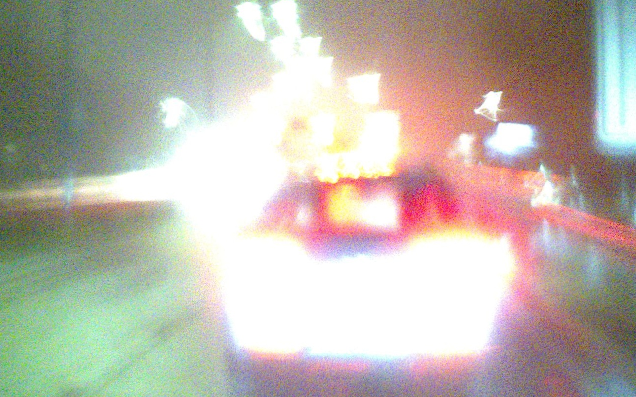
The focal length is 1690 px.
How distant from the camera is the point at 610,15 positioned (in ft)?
69.6

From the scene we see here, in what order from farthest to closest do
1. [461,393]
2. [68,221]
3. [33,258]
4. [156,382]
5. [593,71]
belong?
[68,221], [33,258], [593,71], [156,382], [461,393]

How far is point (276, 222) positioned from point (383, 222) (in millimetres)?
650

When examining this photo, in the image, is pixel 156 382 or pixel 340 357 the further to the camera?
pixel 156 382

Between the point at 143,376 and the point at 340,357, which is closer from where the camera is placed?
the point at 340,357

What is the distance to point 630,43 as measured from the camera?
21.2 meters

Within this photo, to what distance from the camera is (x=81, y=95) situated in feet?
123

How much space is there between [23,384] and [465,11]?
37.4 feet

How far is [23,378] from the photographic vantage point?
11970 mm

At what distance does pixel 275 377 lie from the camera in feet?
32.1

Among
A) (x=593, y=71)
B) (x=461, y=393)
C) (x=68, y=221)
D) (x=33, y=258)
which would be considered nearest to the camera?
(x=461, y=393)

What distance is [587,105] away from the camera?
2132 centimetres

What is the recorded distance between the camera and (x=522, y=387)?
9.45 meters

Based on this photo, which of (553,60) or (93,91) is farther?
(93,91)

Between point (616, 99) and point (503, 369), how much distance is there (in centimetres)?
1191

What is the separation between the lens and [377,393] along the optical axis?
9.79 metres

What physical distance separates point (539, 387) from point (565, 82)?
11784mm

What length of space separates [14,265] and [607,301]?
39.7 feet

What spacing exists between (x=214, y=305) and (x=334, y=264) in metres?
0.73

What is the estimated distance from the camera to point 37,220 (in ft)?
103

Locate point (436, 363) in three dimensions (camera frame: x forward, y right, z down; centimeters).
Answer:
(969, 68, 94)

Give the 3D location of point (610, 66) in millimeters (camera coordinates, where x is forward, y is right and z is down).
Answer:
(21221, 3673, -1652)

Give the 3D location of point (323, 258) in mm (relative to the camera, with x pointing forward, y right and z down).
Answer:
(9791, 32, 347)
